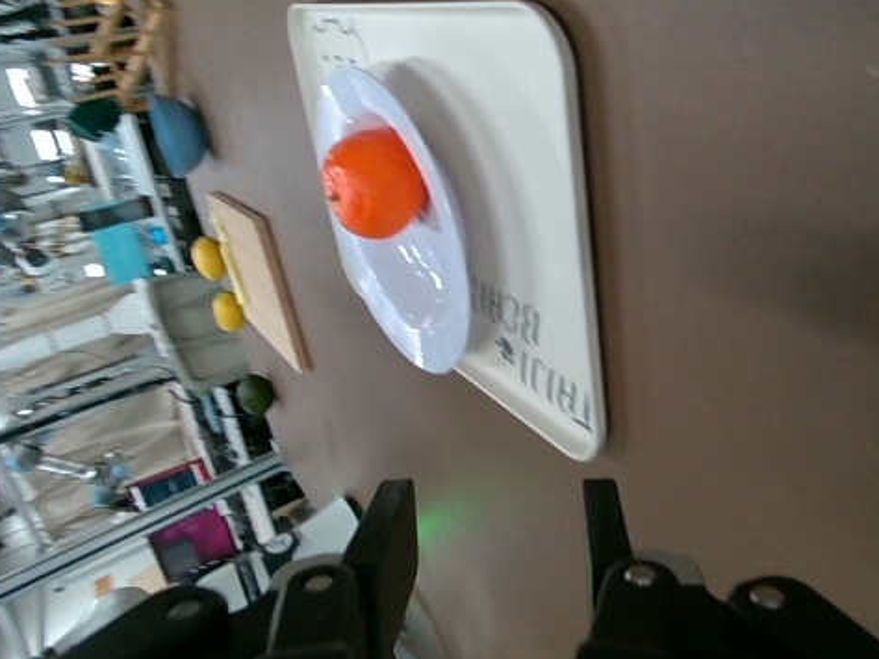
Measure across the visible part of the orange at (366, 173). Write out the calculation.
True span ≈ 7.2 cm
Edges: (348, 136), (396, 232)
Span in pixels = √((396 - 348)² + (232 - 136)²) = 107 px
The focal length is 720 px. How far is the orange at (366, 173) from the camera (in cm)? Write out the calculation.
Depth = focal length · true span / span in pixels = 720 · 7.2 / 107 = 48.4 cm
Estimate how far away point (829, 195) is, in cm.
24.9
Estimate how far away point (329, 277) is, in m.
0.810
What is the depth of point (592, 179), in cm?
35.7
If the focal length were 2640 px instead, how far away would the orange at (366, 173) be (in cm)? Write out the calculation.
Depth = focal length · true span / span in pixels = 2640 · 7.2 / 107 = 177.6 cm
